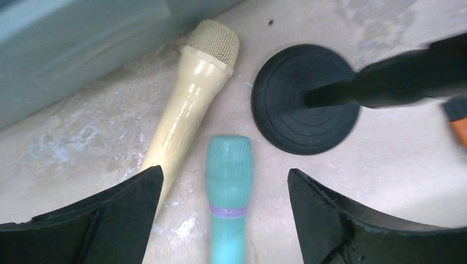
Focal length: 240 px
how far do I still have to push forward to be even with the round-base mic holder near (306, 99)
a. 5.0 cm
b. 8.8 cm
Answer:
b
Is the gripper lined up with the tan toy microphone near (190, 105) to within 2.1 cm?
a. Yes
b. No
Answer:
b
How far do I shift left or right to line up with the pale green case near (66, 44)?
a. 7.7 cm to the right
b. 7.7 cm to the left
Answer:
b
In the left-right direction, how far is the round-base mic holder from the fingers?
a. 7.1 cm to the left
b. 7.1 cm to the right
Answer:
b
How much space is there between your fingertips and the teal toy microphone near (228, 181)?
a. 5.8 cm
b. 11.7 cm
Answer:
a
